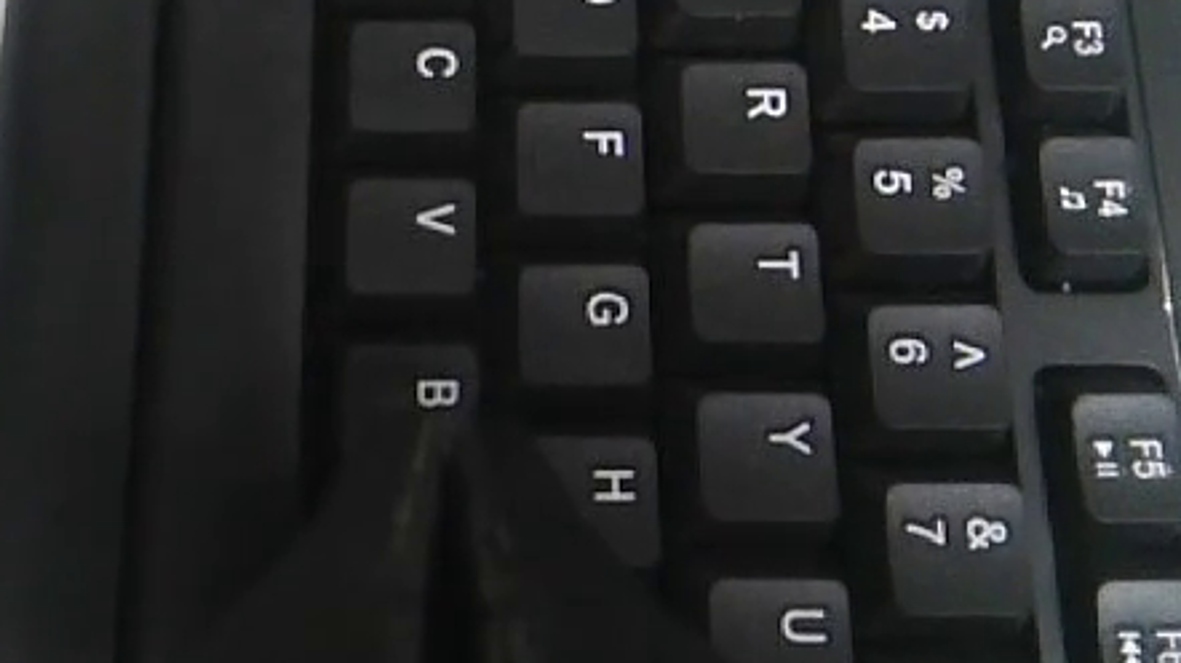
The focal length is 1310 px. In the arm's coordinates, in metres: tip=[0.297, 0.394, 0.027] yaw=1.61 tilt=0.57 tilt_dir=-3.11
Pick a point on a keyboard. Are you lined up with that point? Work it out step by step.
Keyboard: at (655, 44)
Where the gripper would land: (439, 571)
Offset right in the image ~ 0.025 m
Offset up in the image ~ 0.060 m
Image right, in the arm's axes = (cos(yaw), sin(yaw)) = (cos(1.61), sin(1.61)) = (-0.039, 0.999)
Image up, in the arm's axes = (-sin(yaw), cos(yaw)) = (-0.999, -0.039)
Move = offset right * image right + offset up * image up = 0.025 * (-0.039, 0.999) + 0.060 * (-0.999, -0.039) = (-0.061, 0.023) m
New position = tip + move = (0.297, 0.394) + (-0.061, 0.023) = (0.236, 0.417) m
Length of the move = sqrt((-0.061)**2 + 0.023**2) = 0.065 m
Lined up (within 0.02 m)? 0.065 >= 0.02, so no
